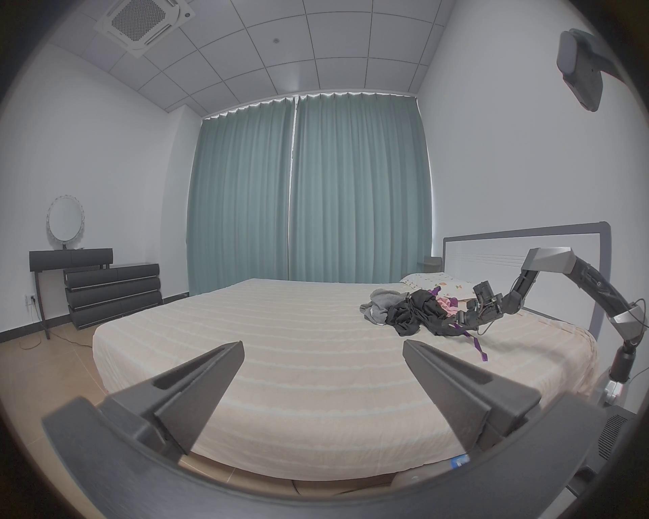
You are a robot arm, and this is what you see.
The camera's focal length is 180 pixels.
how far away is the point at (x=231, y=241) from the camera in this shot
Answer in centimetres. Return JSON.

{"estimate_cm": 211.2}

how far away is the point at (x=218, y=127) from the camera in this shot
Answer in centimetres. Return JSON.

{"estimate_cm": 205.3}

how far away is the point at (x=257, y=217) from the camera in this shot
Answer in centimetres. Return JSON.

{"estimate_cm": 205.7}

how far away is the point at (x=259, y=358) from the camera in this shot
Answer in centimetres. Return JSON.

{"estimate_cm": 44.9}

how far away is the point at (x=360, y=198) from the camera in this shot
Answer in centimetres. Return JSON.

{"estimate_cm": 192.3}

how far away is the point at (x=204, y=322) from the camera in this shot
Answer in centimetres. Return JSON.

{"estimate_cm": 63.0}

